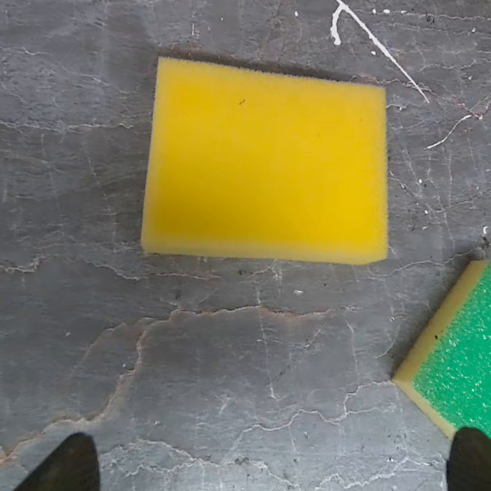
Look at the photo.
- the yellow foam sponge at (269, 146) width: 0.10 m.
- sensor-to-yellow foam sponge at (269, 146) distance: 0.19 m.
